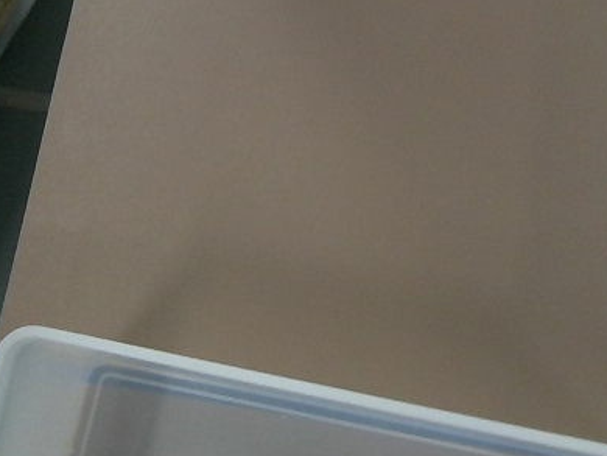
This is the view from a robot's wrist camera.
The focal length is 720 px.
**Can you estimate how far point (70, 151) is from point (599, 133)?
Options: 19.3 centimetres | 29.0 centimetres**
29.0 centimetres

**Can you estimate how far point (536, 187) is from point (249, 444)?
Options: 20.5 centimetres | 34.2 centimetres**
20.5 centimetres

**Can you estimate how far point (508, 31) is from point (207, 87)?
Options: 25.2 centimetres | 17.2 centimetres**
17.2 centimetres

**does point (599, 133) exceed 27 centimetres in distance from the camera
Options: No | Yes**
Yes

